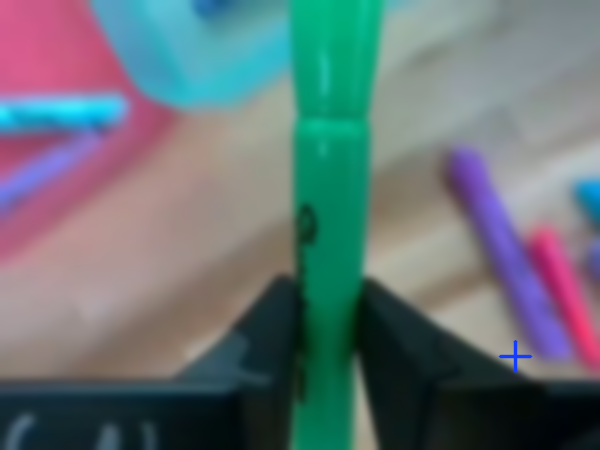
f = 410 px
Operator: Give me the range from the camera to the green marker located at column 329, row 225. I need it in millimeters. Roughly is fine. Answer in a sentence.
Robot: It's about 86 mm away.
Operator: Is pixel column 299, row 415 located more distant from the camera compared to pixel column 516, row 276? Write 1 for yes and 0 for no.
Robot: 0
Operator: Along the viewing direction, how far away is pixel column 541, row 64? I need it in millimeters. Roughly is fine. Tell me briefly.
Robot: 213 mm.
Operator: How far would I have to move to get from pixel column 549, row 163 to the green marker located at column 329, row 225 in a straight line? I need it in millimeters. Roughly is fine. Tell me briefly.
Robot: Straight line: 187 mm.
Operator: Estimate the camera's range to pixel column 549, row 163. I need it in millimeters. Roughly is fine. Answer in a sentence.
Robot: I'd say 218 mm.
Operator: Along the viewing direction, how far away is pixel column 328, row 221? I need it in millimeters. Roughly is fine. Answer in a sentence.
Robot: Pixel column 328, row 221 sits about 86 mm away.
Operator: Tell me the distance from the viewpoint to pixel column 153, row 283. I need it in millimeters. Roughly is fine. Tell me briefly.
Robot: 245 mm or so.
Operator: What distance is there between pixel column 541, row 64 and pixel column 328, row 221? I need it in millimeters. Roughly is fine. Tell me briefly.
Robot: Somewhere around 194 mm.
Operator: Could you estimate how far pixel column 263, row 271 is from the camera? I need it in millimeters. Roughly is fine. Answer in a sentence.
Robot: Its depth is about 239 mm.
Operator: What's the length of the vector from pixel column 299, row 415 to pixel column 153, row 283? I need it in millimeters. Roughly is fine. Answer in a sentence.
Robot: It's about 173 mm.
